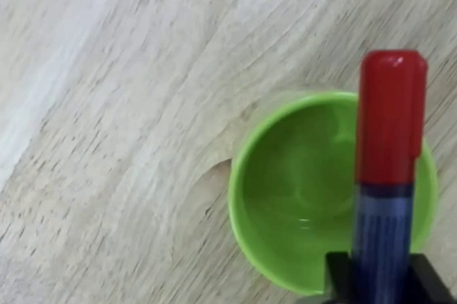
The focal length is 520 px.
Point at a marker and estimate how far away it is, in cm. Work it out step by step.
Position in the image: (393, 117)
Edge pixels: (356, 206), (411, 209)
Size in pixels = √((411 − 356)² + (209 − 206)²) = 55 px
Real size ≈ 1.6 cm
Distance from the camera = focal length × real size ÷ size in pixels = 520 × 1.6 ÷ 55 = 15.1 cm
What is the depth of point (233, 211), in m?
0.207
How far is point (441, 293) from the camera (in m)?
0.139
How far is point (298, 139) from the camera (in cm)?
28.3
